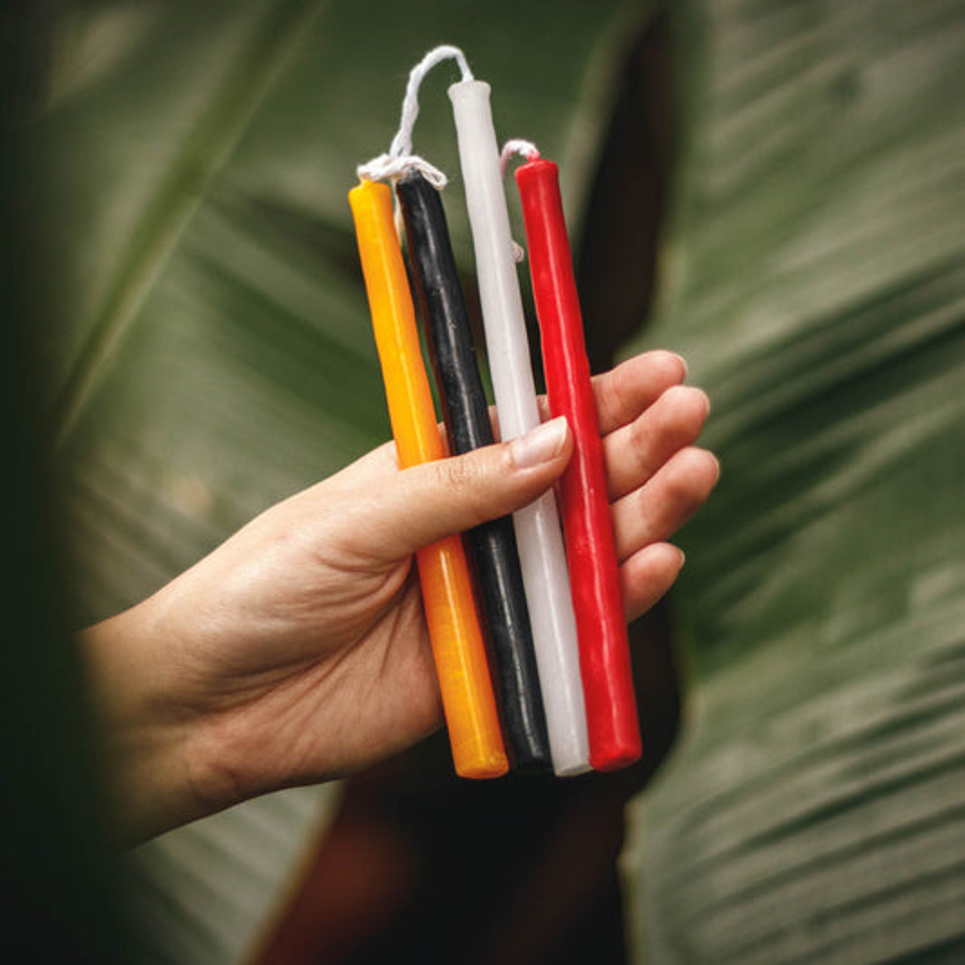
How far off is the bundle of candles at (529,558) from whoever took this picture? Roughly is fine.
Roughly 327 millimetres.

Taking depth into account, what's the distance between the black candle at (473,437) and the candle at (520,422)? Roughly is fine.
Roughly 12 millimetres.

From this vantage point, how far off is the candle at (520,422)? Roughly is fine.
Roughly 326 millimetres.

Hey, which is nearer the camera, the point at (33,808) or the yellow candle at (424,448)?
The point at (33,808).

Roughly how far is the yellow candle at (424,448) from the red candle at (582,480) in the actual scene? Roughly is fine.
Roughly 40 millimetres.

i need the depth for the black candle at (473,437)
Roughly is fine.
Roughly 326 millimetres.

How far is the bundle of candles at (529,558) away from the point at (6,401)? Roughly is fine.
Roughly 188 millimetres.

